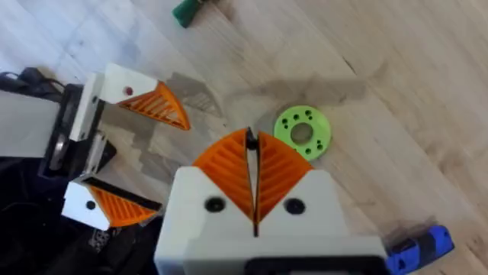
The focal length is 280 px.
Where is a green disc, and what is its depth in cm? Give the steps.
Pixel: (302, 125)
Endpoints: (281, 113), (327, 145)
Apparent span = sqrt((327 - 281)**2 + (145 - 113)**2) = 56 px
Actual span ~ 8.9 cm
Depth = focal length * actual span / apparent span = 280 * 8.9 / 56 = 44.5 cm
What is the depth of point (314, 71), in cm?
43.5
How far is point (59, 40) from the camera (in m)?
0.457
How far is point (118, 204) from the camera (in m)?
0.305
